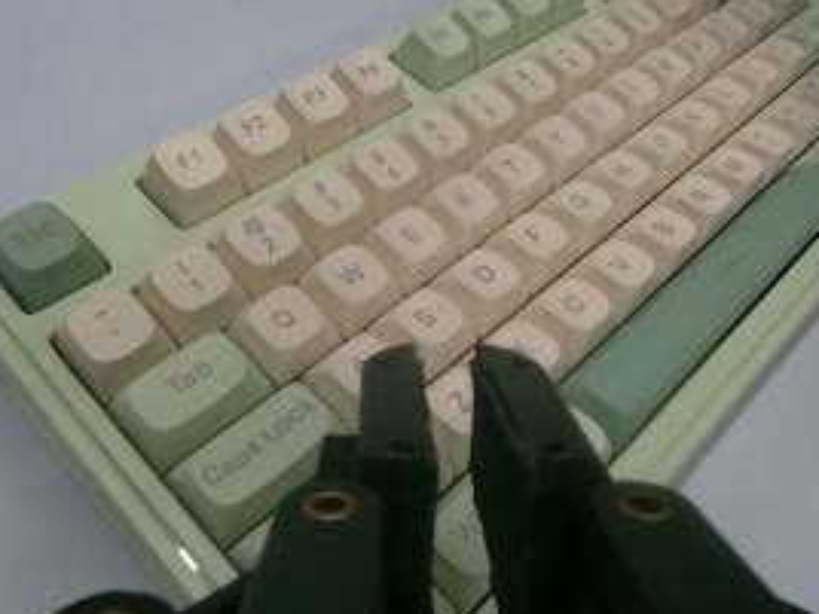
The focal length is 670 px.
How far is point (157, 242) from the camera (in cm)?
15.1
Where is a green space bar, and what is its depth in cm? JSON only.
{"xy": [621, 386], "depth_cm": 14.0}
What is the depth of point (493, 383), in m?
0.087
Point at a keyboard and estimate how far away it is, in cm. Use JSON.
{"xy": [579, 181], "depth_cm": 17.2}
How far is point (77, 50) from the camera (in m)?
0.236
